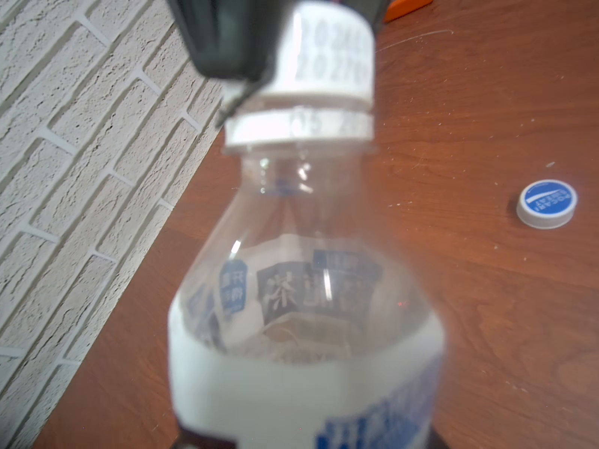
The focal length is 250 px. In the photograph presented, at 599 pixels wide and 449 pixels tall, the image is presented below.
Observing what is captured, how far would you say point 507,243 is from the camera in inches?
7.08

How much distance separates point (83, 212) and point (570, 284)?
640 mm

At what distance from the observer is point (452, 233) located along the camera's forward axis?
0.20 metres

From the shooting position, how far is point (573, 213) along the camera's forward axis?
0.17 meters

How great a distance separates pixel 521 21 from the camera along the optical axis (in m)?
0.26

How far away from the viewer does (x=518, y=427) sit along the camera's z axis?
0.454 ft

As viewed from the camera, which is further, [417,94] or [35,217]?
[35,217]

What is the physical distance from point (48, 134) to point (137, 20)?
0.800ft

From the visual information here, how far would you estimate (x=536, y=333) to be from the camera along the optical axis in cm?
15.1

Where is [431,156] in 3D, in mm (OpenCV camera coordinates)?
(132, -63, 247)

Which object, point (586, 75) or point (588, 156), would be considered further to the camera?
point (586, 75)

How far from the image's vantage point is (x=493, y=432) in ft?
0.47

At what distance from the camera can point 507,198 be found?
19.3 centimetres

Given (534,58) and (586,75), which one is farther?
(534,58)

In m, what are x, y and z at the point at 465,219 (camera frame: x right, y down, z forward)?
(0.138, -0.004, 0.203)

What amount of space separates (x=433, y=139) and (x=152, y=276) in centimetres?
47.6

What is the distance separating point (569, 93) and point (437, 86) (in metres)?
0.11
